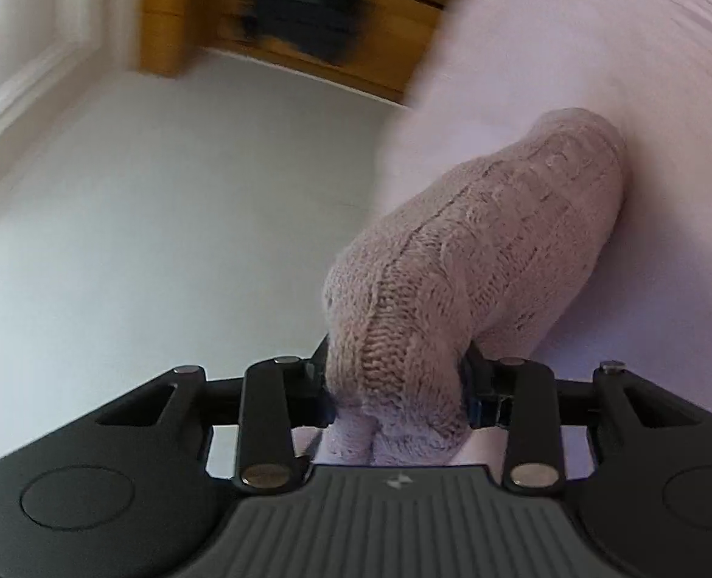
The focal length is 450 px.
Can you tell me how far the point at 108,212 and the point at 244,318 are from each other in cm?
105.6

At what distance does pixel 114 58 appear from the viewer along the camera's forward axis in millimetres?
2841

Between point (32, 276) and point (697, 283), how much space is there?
8.715 ft

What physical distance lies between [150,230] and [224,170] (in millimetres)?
648

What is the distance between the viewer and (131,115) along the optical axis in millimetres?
2779

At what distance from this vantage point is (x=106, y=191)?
2410 millimetres

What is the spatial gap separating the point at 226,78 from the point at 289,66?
0.58 metres

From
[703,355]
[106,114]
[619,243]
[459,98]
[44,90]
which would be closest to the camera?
[703,355]

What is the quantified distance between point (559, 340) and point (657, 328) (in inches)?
4.03

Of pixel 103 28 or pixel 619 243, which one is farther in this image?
pixel 103 28

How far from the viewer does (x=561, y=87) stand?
16.14 inches

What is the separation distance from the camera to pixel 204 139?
282.5cm

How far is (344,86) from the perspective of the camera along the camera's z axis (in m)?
3.51

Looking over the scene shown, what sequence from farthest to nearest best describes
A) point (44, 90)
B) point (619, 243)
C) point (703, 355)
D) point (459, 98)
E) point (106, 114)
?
point (106, 114) → point (44, 90) → point (459, 98) → point (619, 243) → point (703, 355)

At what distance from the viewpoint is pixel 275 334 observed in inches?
88.35

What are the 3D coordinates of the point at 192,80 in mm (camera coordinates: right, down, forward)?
(-1323, -1586, 3130)

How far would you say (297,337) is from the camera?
2.27 metres

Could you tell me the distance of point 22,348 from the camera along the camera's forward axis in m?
1.82

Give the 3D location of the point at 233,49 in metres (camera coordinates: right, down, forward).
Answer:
(-1.102, -2.005, 3.408)

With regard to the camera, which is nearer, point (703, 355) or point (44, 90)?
point (703, 355)

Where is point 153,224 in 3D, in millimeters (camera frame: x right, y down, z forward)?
(-1157, -331, 2378)

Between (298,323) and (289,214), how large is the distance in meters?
0.72
